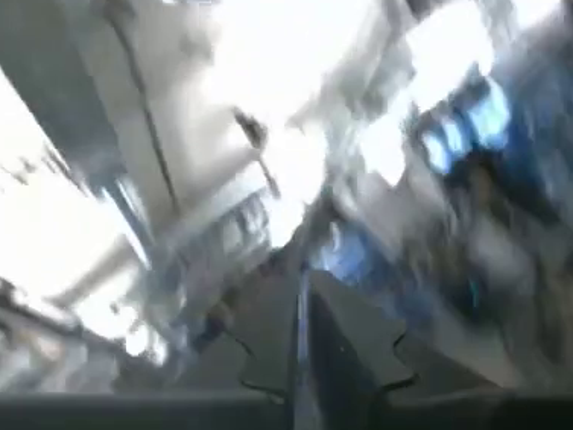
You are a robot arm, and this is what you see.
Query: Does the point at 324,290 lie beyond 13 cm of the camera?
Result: no
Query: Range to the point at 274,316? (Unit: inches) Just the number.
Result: 3.2
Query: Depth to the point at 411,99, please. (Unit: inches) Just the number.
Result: 71.3
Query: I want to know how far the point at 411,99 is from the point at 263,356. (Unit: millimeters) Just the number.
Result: 1855
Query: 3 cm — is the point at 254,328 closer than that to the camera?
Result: no
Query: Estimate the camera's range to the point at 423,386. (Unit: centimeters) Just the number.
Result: 6.0
